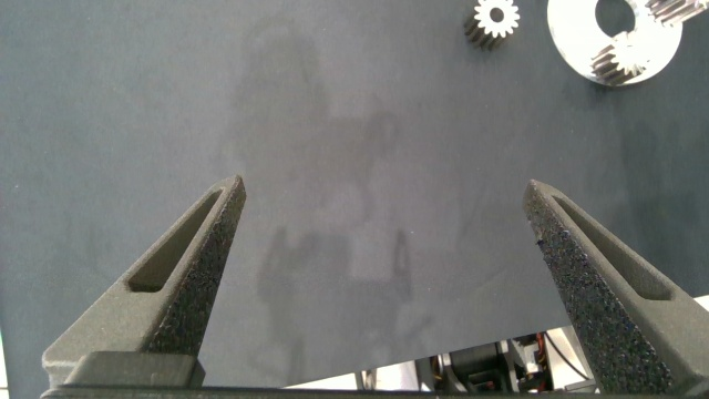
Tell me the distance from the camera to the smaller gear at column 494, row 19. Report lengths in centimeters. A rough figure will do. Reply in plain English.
Close to 34 centimetres.
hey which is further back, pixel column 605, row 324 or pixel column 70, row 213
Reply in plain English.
Farther: pixel column 70, row 213
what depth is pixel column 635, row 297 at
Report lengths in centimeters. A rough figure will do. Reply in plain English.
Its depth is about 8 centimetres.
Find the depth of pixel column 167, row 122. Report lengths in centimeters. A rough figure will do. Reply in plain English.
About 32 centimetres from the camera.
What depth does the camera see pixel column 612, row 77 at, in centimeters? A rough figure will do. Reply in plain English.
Somewhere near 36 centimetres.
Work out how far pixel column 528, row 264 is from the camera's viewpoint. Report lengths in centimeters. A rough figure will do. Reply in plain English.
Approximately 34 centimetres.
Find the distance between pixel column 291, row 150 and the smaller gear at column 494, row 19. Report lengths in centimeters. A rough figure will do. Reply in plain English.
That's roughly 23 centimetres.
